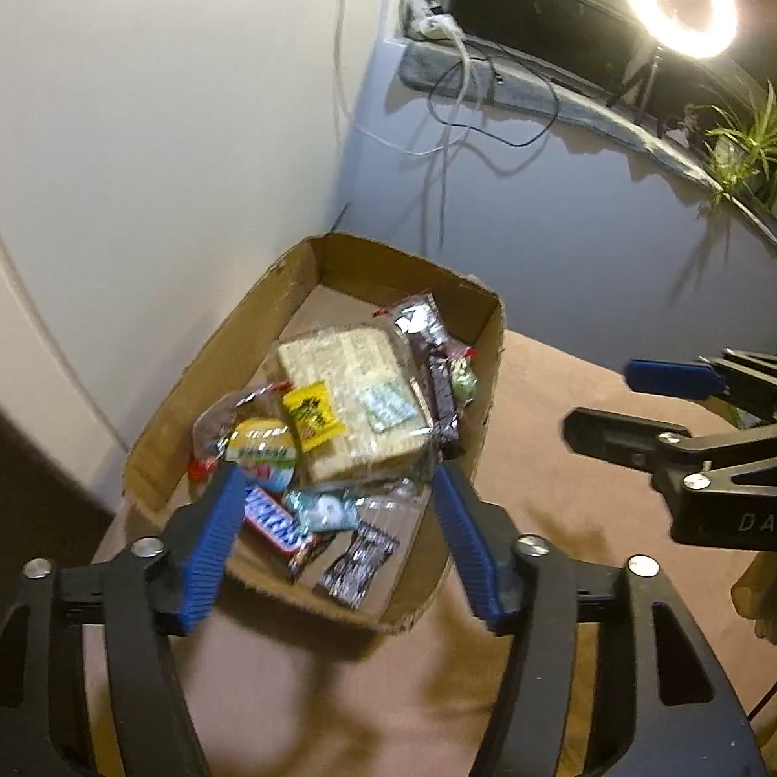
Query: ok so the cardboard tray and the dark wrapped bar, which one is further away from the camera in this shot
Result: The cardboard tray is further.
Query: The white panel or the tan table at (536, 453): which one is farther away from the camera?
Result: It's the tan table.
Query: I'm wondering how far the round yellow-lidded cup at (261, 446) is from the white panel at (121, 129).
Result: About 0.186 meters, straight-line.
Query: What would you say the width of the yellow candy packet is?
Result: My estimate is 0.025 meters.
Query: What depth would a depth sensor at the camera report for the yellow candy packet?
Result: It's 0.228 meters away.
